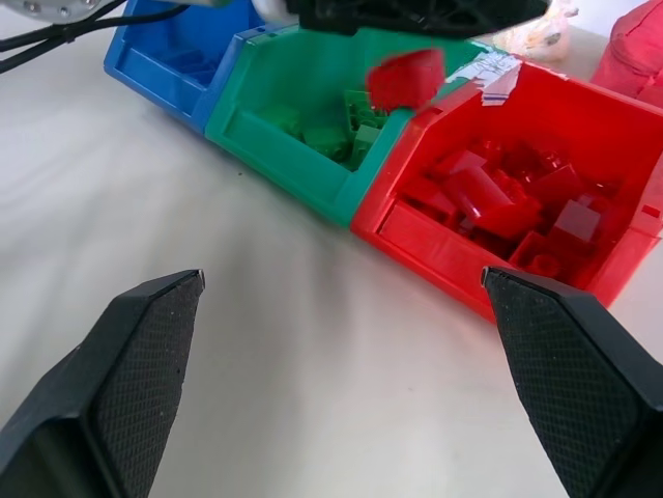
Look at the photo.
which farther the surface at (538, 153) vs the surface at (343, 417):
The surface at (538, 153)
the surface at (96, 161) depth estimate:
0.29 metres
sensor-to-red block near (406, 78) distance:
0.20 metres
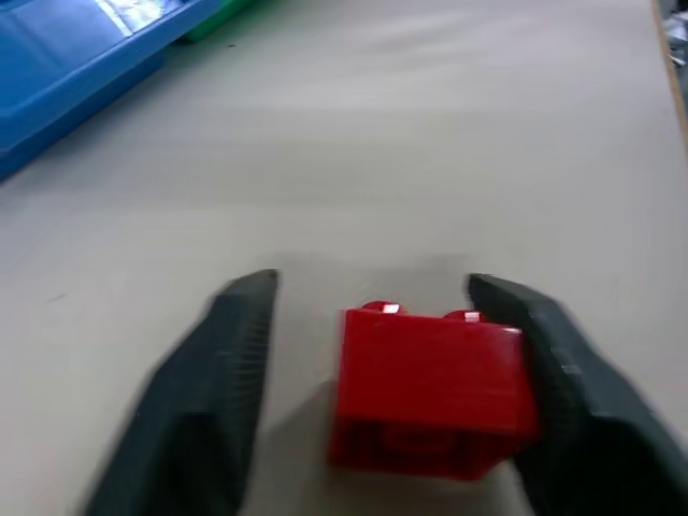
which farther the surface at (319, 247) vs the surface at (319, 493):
The surface at (319, 247)
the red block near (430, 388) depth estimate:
0.07 metres
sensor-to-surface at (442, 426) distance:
0.06 metres
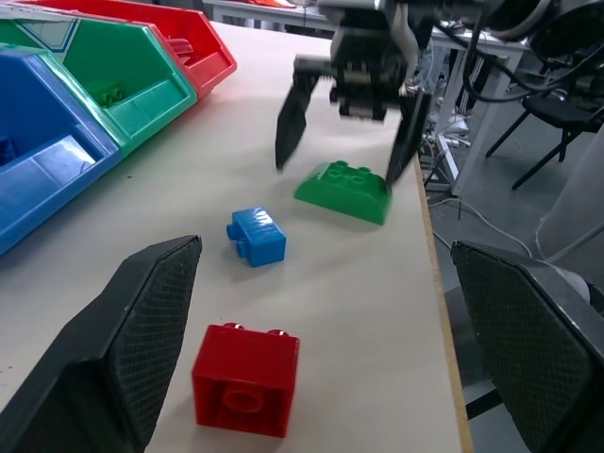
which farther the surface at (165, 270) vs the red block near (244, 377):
The red block near (244, 377)
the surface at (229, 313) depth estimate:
0.17 metres
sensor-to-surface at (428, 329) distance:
0.17 metres
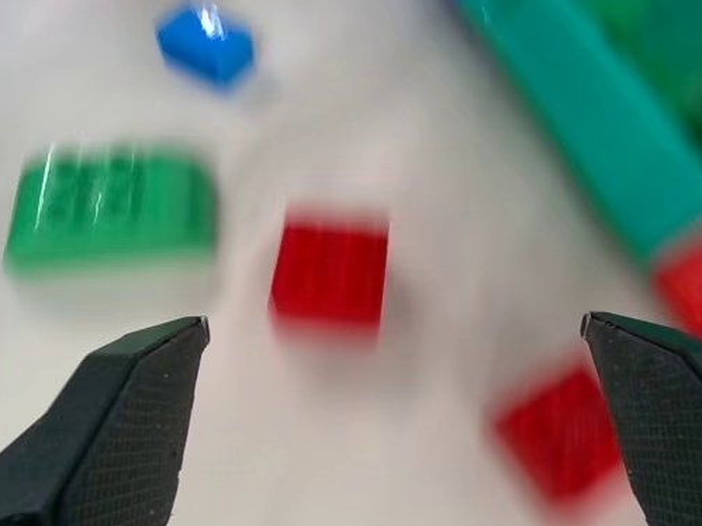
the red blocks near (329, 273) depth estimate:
0.16 metres
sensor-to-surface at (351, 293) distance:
0.16 metres
